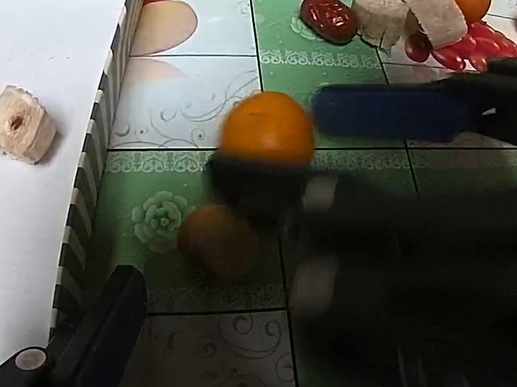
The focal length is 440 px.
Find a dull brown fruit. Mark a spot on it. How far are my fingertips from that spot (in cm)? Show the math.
Where the fingertips would meet: pixel (262, 272), depth ≈ 13.1 cm
Dull brown fruit: pixel (216, 239), depth ≈ 12.7 cm
Forward = object depth − fingertip depth = 12.7 − 13.1 = -0.4 cm
Right of the fingertips ≈ -1.4 cm
Down from the fingertips ≈ -1.1 cm
Distance = √(forward² + right² + down²) = √((-0.4)² + (-1.4)² + (-1.1)²) = 1.8 cm
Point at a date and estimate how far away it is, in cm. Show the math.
Location: (328, 17)
Opposite edges: (302, 0), (356, 36)
Apparent span = √((356 − 302)² + (36 − 0)²) = 65 px
Physical span ≈ 3.0 cm
Distance from the camera = focal length × physical span / apparent span = 440 × 3.0 / 65 = 20.3 cm
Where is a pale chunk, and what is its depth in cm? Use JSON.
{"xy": [19, 126], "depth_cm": 12.6}
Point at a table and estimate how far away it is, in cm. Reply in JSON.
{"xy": [212, 365], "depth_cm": 12.4}
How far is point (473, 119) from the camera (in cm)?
12.2
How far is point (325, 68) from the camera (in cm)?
19.0
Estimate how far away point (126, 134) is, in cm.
16.0
